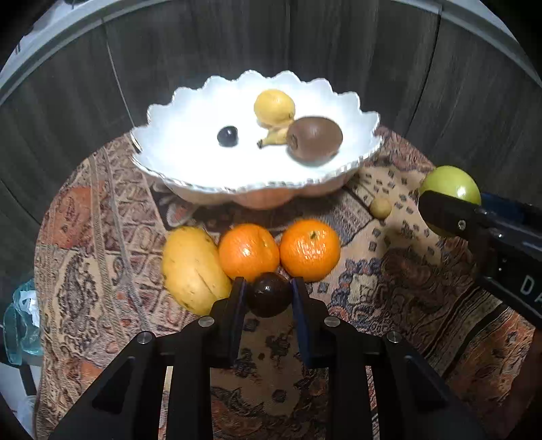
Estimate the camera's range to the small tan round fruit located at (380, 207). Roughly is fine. Roughly 184 millimeters.
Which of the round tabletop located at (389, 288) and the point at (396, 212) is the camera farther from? The point at (396, 212).
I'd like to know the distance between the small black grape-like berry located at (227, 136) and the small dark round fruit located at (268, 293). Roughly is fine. Roughly 205 millimeters.
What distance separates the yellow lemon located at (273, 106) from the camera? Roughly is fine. Roughly 235 millimeters.
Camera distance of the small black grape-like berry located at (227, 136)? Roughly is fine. Roughly 237 millimeters.
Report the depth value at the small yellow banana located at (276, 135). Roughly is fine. Roughly 236 millimeters.
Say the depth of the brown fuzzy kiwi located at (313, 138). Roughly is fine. Roughly 197 millimeters.
